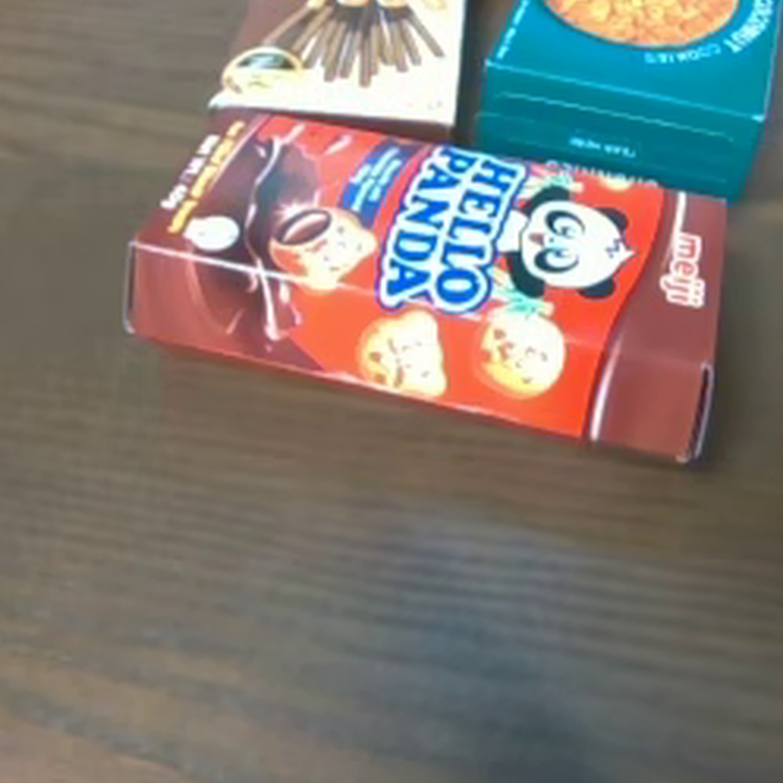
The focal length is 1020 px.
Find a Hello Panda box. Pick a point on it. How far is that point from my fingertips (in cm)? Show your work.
Where the fingertips would meet: pixel (362, 690), depth ≈ 9.5 cm
Hello Panda box: pixel (460, 278), depth ≈ 24.5 cm
Forward = object depth - fingertip depth = 24.5 - 9.5 = 15.0 cm
Right of the fingertips ≈ 2.3 cm
Down from the fingertips ≈ -4.4 cm
Distance = √(forward² + right² + down²) = √(15.0² + 2.3² + (-4.4)²) = 15.8 cm
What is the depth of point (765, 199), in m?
0.317
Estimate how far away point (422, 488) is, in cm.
25.5
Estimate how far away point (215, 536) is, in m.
0.248
